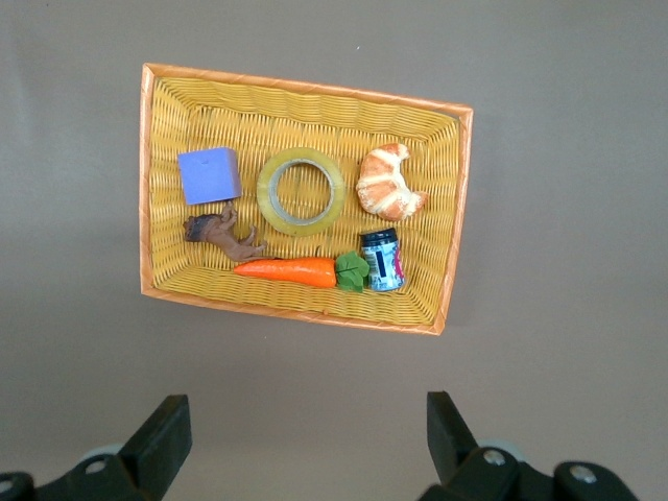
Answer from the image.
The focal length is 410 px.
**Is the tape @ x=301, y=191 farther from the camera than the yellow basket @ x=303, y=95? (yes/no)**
Yes

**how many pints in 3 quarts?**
6 pints

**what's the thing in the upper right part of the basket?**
It's a croissant that looks dusted with white powder.

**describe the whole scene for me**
A rectangular woven basket sits on a plain grey surface, seen from above. It holds a handful of mixed items, including a blue block, a roll of tape, a carrot and a small brown animal figure. Two black gripper fingers show at the bottom edge of the photo.

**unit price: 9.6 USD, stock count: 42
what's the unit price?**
The unit price is 9.6 USD.

